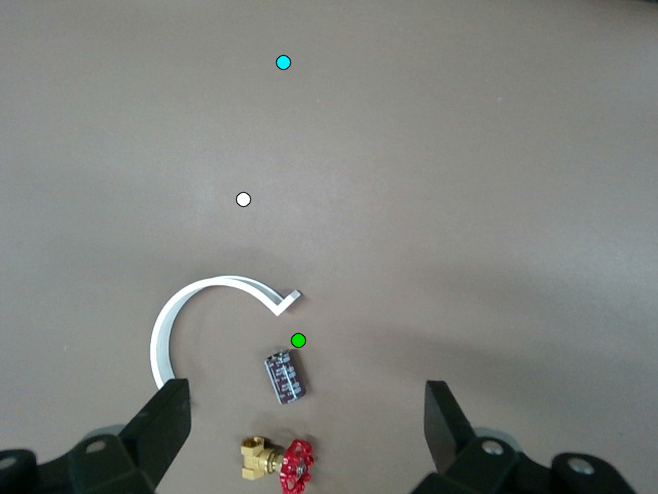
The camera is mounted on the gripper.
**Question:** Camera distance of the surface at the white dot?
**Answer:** approx. 42.1cm

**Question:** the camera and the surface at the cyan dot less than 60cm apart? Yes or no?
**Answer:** yes

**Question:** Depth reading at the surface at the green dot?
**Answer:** approx. 41.8cm

